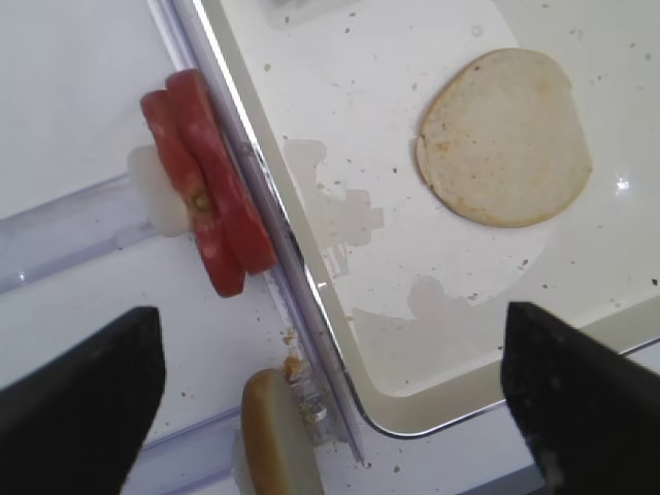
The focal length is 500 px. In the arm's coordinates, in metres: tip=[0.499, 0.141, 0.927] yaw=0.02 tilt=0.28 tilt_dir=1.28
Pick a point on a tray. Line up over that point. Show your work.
Tray: at (410, 283)
Going straight down, the gripper lands at: (305, 248)
Error right in the picture ~ 0.057 m
Error up in the picture ~ -0.021 m
Picture right, in the arm's axes = (cos(yaw), sin(yaw)) = (cos(0.02), sin(0.02)) = (1.000, 0.020)
Picture up, in the arm's axes = (-sin(yaw), cos(yaw)) = (-0.020, 1.000)
Move = error right * picture right + error up * picture up = 0.057 * (1.000, 0.020) + (-0.021) * (-0.020, 1.000) = (0.057, -0.020) m
Target = tip + move = (0.499, 0.141) + (0.057, -0.020) = (0.556, 0.121) m
Length of the move = sqrt(0.057**2 + (-0.020)**2) = 0.060 m
Lined up before moving (within 0.02 m)? 0.060 >= 0.02, so no
